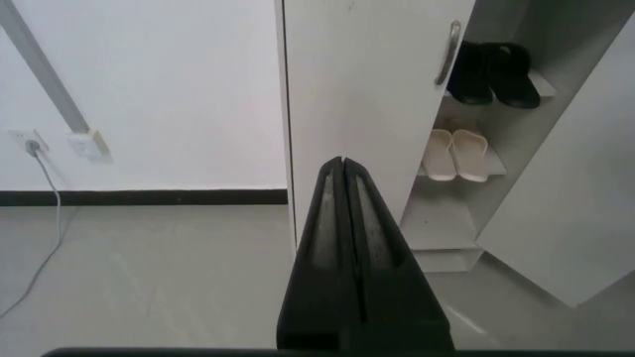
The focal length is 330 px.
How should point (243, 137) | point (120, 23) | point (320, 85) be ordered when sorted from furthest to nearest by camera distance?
1. point (243, 137)
2. point (120, 23)
3. point (320, 85)

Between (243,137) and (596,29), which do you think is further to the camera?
(243,137)

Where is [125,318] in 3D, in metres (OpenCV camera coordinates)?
(-0.469, 0.341, 0.807)

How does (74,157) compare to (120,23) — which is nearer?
(120,23)

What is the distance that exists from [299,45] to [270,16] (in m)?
0.287

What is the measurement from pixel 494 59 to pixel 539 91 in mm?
97

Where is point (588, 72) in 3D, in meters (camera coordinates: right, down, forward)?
(0.421, -0.167, 0.492)

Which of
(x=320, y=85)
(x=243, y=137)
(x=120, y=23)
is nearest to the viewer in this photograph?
(x=320, y=85)

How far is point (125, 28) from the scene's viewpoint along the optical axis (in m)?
0.664

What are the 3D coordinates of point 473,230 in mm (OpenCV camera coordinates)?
(411, 125, 834)

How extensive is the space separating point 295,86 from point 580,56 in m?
0.457

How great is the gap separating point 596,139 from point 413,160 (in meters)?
0.284

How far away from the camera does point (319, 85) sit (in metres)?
0.454

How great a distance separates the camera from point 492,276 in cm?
90.4

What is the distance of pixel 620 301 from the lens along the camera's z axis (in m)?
0.869

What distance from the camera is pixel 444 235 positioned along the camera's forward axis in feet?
2.732

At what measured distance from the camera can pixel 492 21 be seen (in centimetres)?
66.3

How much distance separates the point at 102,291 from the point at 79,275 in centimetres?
9.3

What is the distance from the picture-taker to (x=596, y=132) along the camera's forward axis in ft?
1.665

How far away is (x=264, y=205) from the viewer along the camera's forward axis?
3.380 ft

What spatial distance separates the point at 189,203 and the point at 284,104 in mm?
686

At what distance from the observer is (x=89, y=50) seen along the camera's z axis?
693 mm
